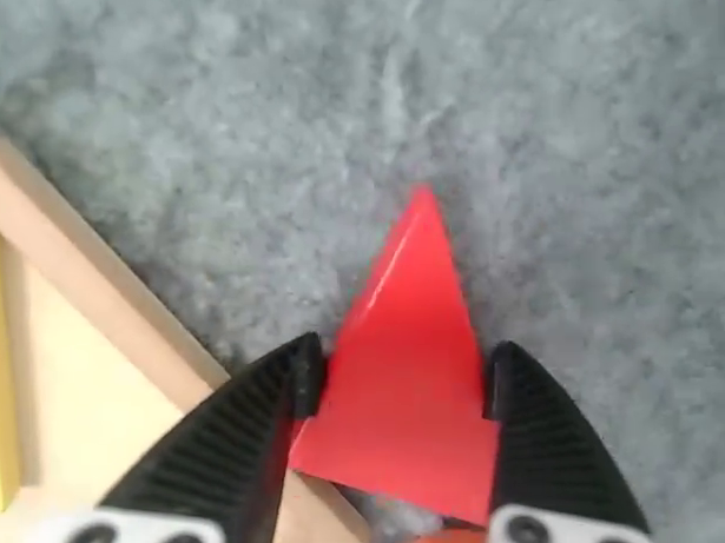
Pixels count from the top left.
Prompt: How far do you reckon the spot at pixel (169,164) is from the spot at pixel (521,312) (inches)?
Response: 3

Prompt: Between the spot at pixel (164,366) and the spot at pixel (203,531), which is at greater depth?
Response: spot at pixel (164,366)

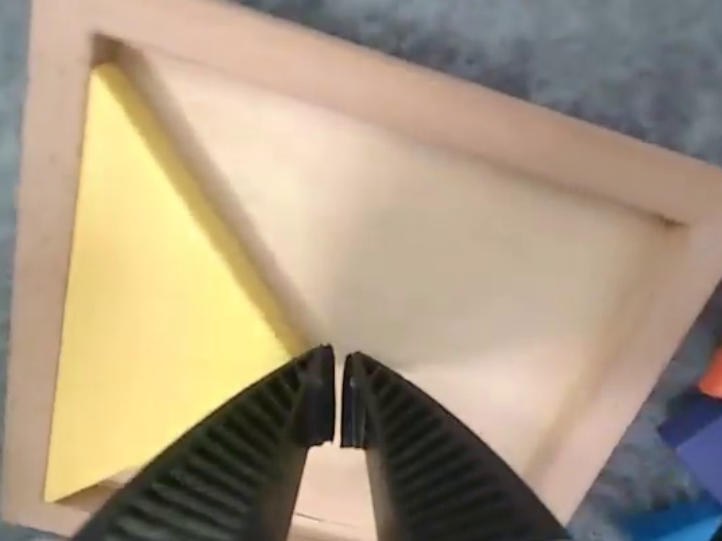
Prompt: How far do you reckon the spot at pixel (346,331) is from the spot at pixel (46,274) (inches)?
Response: 2

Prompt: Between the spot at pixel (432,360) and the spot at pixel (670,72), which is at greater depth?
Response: spot at pixel (432,360)

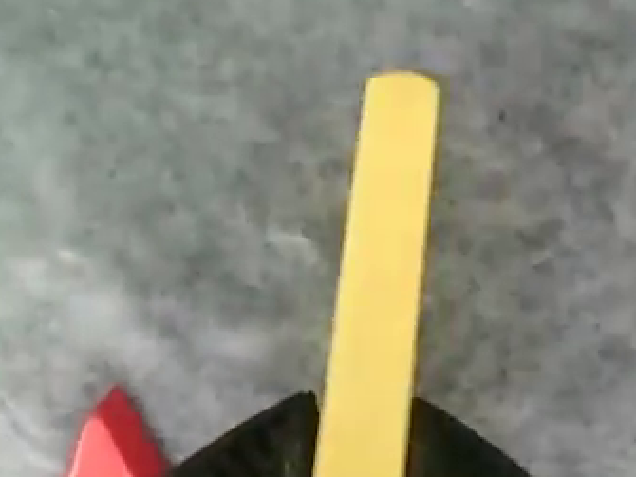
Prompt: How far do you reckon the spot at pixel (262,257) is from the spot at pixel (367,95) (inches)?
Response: 1

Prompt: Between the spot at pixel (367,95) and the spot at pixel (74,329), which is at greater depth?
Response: spot at pixel (74,329)

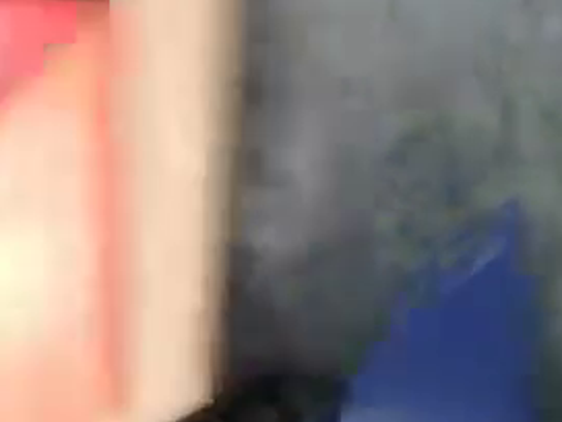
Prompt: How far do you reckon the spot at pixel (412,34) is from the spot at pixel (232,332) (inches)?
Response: 2

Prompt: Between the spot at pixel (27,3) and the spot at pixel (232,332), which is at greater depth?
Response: spot at pixel (232,332)

